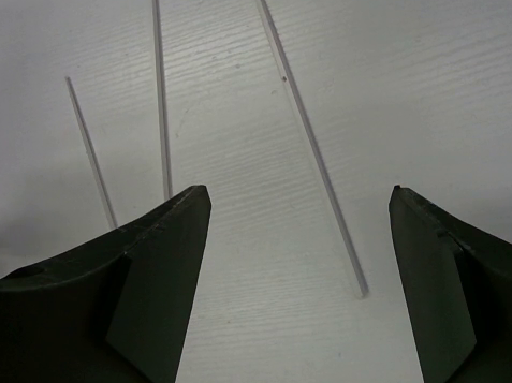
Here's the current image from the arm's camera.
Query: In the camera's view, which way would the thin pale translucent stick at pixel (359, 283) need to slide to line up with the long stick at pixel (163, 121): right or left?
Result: left
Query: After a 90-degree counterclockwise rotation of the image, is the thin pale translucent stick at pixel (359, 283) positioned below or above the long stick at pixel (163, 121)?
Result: above
